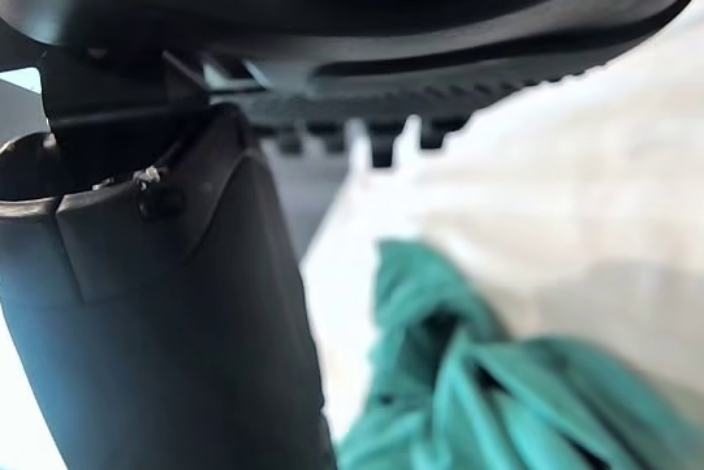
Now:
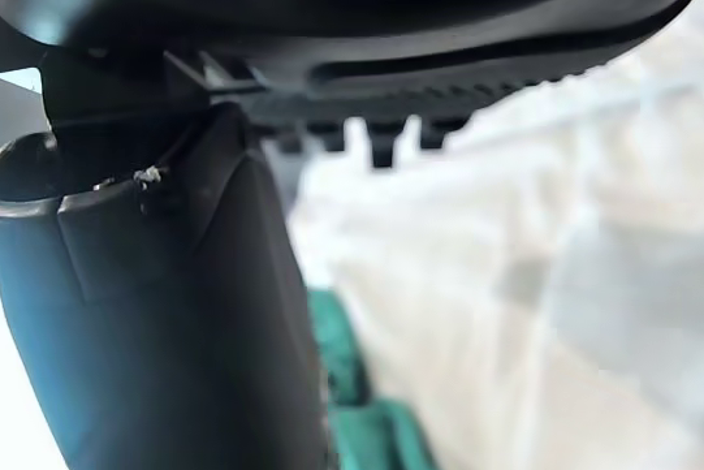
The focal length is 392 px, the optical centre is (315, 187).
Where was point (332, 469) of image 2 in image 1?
on the gripper
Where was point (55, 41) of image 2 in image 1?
on the gripper
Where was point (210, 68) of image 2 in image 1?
on the gripper
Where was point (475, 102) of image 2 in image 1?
on the gripper
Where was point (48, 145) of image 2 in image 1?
on the gripper
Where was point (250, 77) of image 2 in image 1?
on the gripper
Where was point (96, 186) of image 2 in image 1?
on the gripper
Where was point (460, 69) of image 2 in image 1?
on the gripper
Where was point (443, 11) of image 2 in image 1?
on the gripper
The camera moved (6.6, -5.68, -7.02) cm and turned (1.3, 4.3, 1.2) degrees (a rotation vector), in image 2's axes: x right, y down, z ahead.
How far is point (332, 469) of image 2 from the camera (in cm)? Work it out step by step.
Match in image 1: it moves with the camera, so can't triangulate
Depth ≈ 8.6 cm
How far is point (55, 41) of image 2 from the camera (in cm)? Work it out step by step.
Match in image 1: it moves with the camera, so can't triangulate
Depth ≈ 5.8 cm
